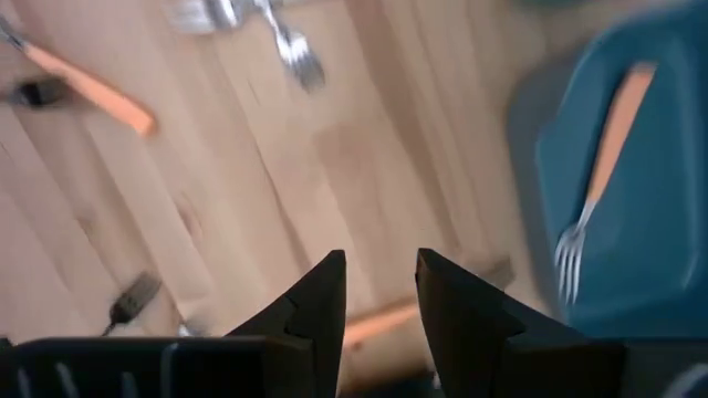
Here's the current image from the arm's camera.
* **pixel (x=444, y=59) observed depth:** 29.2 cm
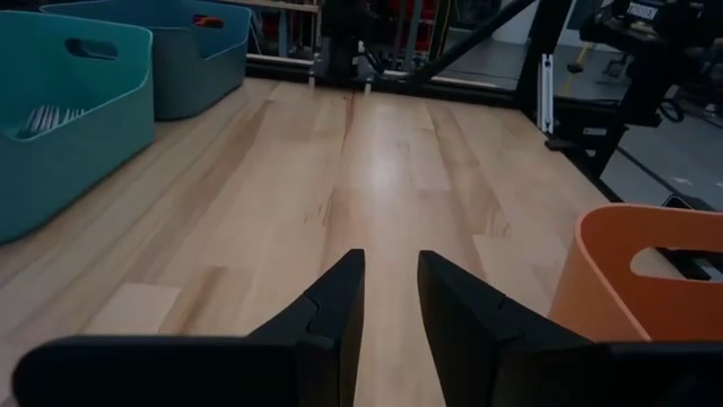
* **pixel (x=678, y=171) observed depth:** 282.8 cm
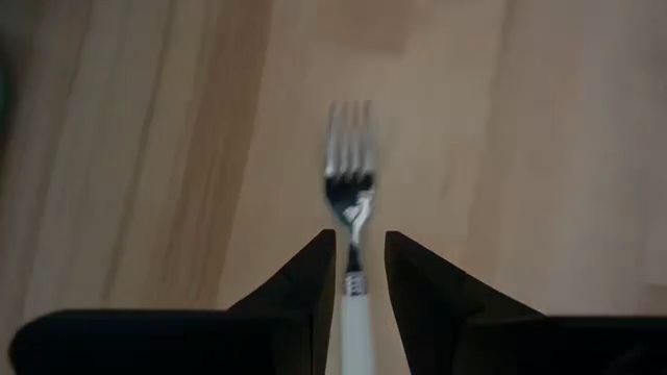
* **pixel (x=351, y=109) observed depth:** 16.4 cm
